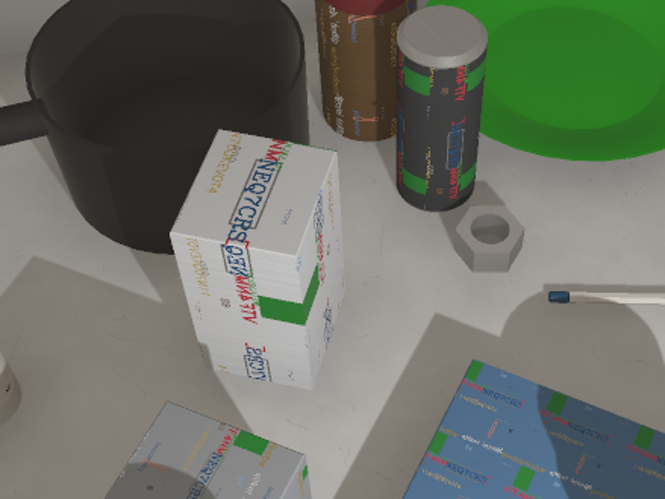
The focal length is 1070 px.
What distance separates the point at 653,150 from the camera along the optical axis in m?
0.705

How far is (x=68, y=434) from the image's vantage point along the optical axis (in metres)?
0.620

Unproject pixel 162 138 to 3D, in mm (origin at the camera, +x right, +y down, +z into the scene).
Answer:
(-117, -76, 758)

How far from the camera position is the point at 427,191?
2.266 feet

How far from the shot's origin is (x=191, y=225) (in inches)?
21.48

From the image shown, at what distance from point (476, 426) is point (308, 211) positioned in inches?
5.80

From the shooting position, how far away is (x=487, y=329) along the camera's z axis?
0.651 metres

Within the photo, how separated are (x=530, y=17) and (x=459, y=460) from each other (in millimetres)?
401

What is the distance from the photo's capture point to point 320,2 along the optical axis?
0.680m

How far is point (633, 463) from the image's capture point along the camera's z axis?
0.552 meters

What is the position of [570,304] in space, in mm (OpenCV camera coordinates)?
(148, 34, 660)

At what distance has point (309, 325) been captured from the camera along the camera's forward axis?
58.8 cm

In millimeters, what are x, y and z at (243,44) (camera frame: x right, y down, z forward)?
(-62, -142, 761)

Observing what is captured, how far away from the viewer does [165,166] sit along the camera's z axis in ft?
2.067
